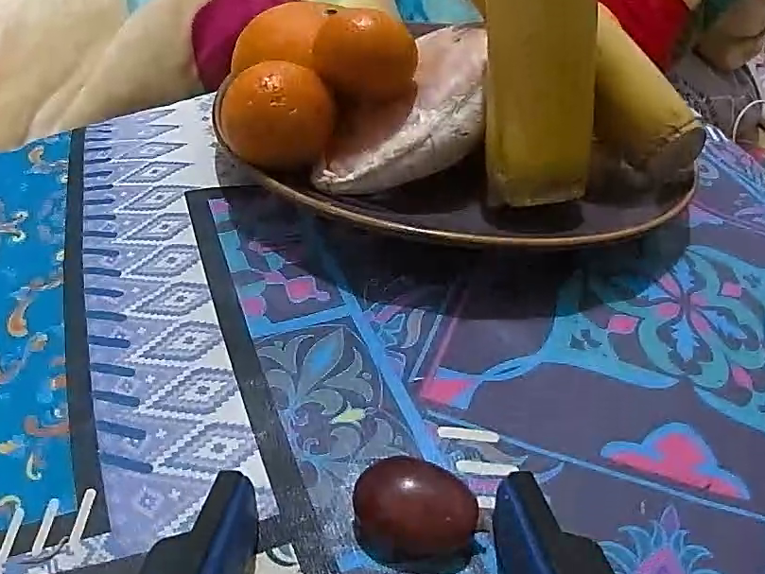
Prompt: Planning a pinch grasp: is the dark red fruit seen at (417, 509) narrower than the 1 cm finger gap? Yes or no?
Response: no

